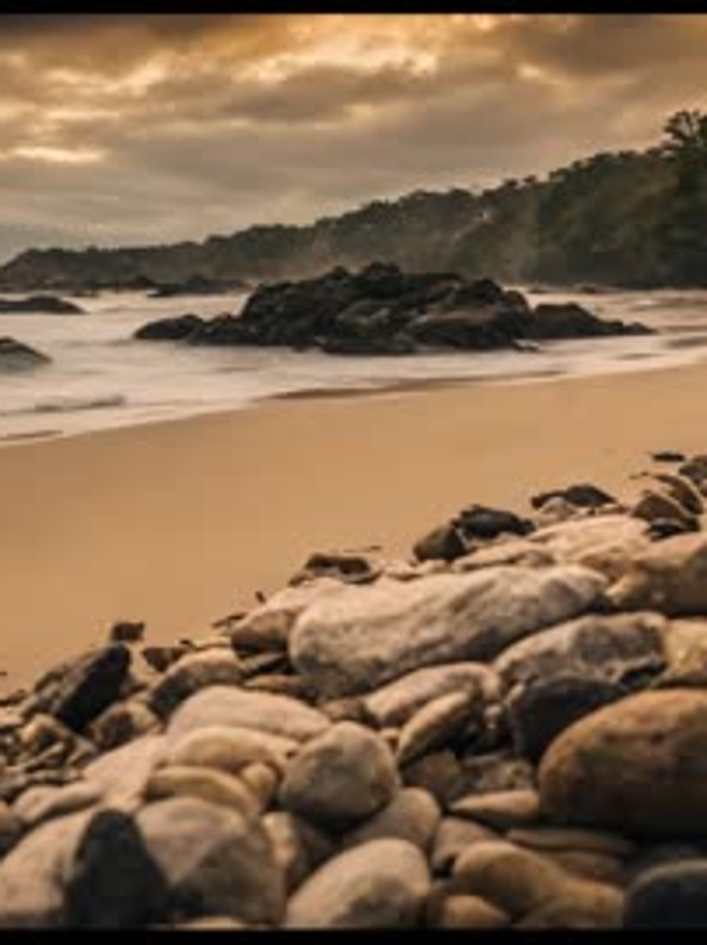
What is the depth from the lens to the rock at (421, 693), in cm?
312.5
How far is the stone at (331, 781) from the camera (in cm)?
263.5
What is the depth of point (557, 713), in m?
2.791
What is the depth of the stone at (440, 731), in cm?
287.7
